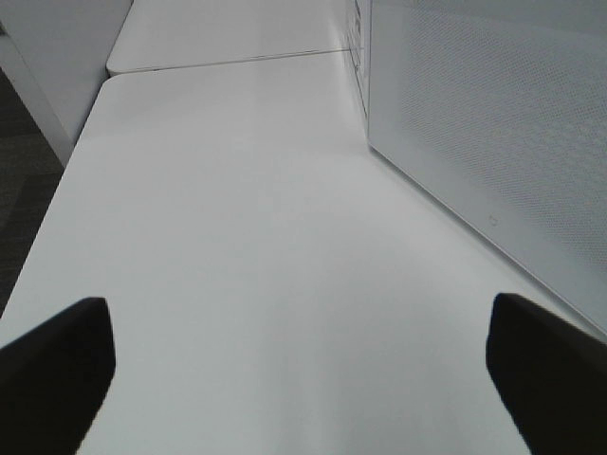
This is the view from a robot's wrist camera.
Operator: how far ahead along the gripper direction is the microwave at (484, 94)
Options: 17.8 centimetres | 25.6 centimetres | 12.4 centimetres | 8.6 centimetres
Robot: 25.6 centimetres
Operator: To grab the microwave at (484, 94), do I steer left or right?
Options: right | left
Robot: right
